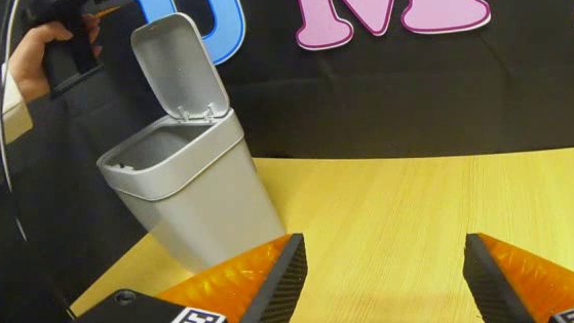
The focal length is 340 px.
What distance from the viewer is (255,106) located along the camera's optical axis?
29.49 inches

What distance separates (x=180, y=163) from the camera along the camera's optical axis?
427mm

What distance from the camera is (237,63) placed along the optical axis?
680mm

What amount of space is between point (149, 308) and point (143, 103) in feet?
3.049

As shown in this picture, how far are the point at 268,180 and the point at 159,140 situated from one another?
0.316 m

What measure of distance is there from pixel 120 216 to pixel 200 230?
0.624m

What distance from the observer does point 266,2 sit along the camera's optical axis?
0.557 meters

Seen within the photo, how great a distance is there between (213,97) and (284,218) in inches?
13.01

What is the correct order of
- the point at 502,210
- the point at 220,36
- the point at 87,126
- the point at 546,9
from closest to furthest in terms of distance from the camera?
1. the point at 546,9
2. the point at 502,210
3. the point at 220,36
4. the point at 87,126

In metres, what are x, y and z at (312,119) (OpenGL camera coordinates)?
(0.056, 0.104, -0.716)

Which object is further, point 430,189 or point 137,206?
point 430,189

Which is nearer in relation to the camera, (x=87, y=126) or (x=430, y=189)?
(x=430, y=189)

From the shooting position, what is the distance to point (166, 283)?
624 millimetres

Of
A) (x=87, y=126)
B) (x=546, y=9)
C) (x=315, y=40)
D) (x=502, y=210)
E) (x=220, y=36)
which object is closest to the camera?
(x=546, y=9)

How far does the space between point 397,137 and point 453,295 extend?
389mm

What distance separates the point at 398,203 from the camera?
0.612m

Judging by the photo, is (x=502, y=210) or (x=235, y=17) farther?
(x=235, y=17)

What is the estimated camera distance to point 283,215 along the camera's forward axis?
2.318ft

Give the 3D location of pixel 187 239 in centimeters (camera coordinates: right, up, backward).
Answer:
(-15.5, -13.6, -47.3)

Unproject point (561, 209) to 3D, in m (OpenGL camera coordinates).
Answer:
(0.461, -0.122, -0.422)

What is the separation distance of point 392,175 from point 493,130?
0.242 m

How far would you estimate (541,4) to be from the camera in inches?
13.51

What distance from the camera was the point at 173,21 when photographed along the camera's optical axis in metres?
0.438
